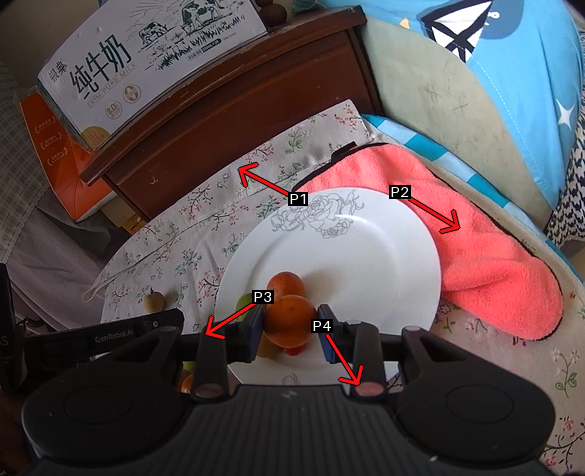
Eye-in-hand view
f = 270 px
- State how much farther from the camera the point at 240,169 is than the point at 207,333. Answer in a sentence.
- Depth-wise, the point at 240,169 exceeds the point at 207,333 by 11 inches.
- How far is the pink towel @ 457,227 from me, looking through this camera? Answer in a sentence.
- The photo places the pink towel @ 457,227 at a depth of 7 inches.
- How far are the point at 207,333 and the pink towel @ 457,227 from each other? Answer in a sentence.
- Between the point at 207,333 and the pink towel @ 457,227, the distance is 8 inches.
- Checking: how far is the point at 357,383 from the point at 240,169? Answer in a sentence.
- The real-world distance between the point at 357,383 and the point at 240,169 is approximately 14 inches.
